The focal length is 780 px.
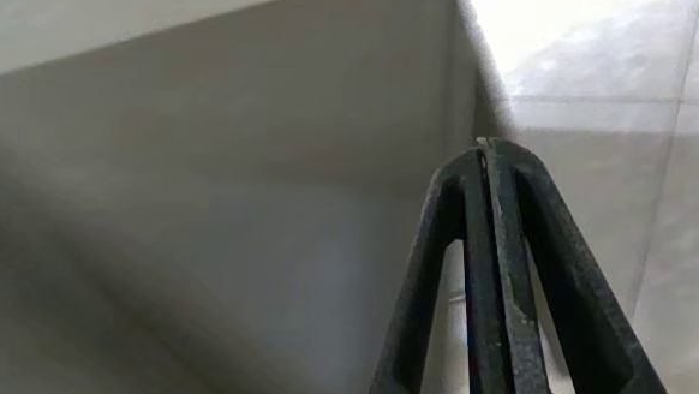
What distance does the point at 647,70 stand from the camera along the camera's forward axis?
119.2cm

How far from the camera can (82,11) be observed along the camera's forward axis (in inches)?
32.71

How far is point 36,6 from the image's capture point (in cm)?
78.7

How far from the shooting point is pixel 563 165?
1.104 m

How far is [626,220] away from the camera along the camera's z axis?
3.335 feet

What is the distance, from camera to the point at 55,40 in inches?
31.82

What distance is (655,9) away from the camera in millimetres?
1285

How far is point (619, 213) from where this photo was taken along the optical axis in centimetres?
102.6

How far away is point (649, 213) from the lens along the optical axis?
1009 mm
